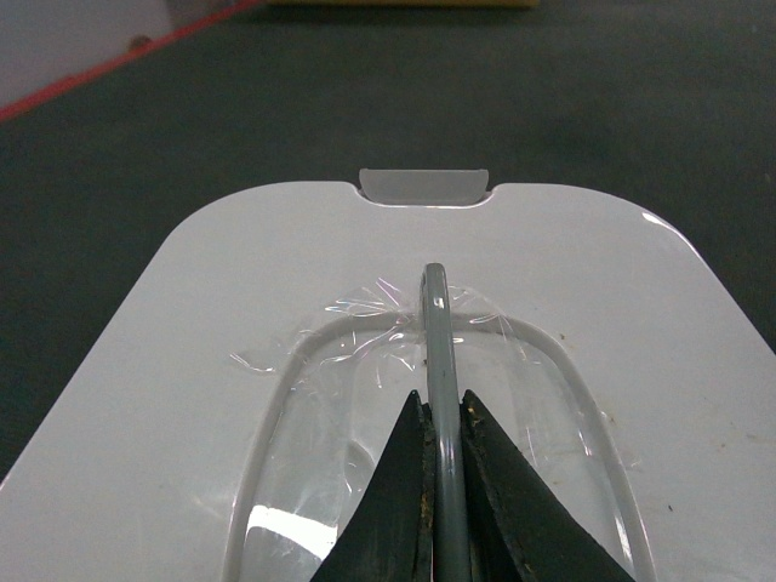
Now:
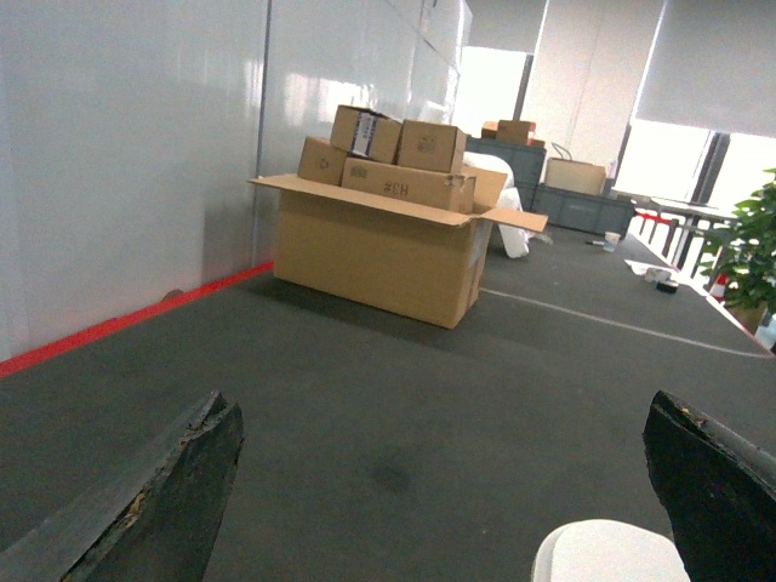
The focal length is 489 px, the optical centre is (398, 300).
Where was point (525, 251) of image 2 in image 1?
out of view
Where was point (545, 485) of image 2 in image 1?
out of view
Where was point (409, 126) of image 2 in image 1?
out of view
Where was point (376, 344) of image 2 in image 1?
[445, 36]
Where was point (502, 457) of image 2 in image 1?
[713, 101]
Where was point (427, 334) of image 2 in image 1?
[504, 17]
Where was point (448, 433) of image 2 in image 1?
[615, 92]
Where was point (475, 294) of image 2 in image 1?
out of view
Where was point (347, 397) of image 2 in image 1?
[445, 85]
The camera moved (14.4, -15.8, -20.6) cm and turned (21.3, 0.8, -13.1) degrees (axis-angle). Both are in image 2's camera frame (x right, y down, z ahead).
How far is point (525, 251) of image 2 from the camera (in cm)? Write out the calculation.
Same point in image 1: out of view, so can't triangulate
Estimated depth ~ 184.5 cm
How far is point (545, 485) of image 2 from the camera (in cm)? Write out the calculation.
Same point in image 1: out of view, so can't triangulate
Estimated depth ~ 61.7 cm
